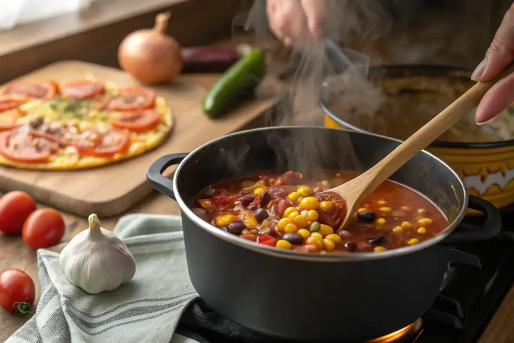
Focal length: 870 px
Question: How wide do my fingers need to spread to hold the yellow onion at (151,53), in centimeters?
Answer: about 8.3 centimeters

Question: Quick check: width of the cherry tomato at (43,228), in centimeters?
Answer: about 3.6 centimeters

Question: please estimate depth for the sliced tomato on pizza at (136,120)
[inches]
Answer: about 40.1 inches

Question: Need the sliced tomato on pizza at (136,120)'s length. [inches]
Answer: about 2.3 inches

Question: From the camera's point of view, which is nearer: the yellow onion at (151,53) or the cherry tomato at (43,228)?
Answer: the cherry tomato

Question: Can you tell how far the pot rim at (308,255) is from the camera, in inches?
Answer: about 23.7 inches

